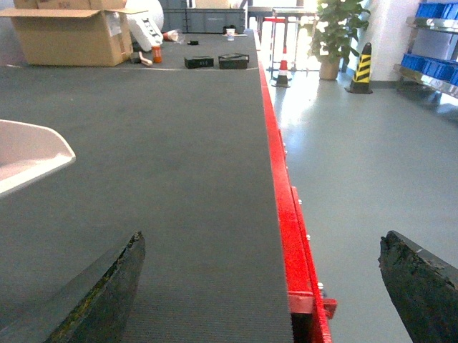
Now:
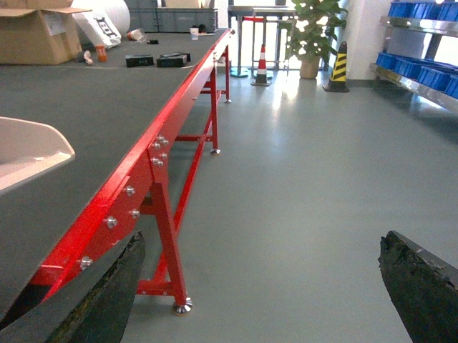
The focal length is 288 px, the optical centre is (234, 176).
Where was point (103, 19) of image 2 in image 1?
[147, 20]
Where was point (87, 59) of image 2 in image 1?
[146, 60]
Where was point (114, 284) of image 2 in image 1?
on the gripper
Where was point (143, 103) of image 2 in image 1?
[236, 106]
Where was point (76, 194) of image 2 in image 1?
[247, 202]
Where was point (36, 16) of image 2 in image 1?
[99, 17]
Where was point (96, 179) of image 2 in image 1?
[255, 187]
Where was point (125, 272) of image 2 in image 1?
on the gripper
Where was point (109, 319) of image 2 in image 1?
on the gripper
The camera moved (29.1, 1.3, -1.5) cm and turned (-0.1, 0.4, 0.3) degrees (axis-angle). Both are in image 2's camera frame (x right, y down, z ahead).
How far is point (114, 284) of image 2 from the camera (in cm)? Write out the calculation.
Same point in image 1: it moves with the camera, so can't triangulate
Estimated depth ≈ 7.8 cm
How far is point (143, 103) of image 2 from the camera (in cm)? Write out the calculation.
Same point in image 1: (236, 106)
Lens distortion: small
Without the rotation = (236, 106) rotated by (0.1, -0.4, -0.3) degrees = (234, 105)
Disparity in x = 234 - 143 = 91 px
Pixels from centre = 234 - 234 = 0 px
Depth = (focal length * move right - pixels from centre * move ahead) / disparity = (288 * 29.1 - 0 * (-1.5)) / 91 = (8380.8 - 0) / 91 = 8380.8 / 91 = 92.1 cm
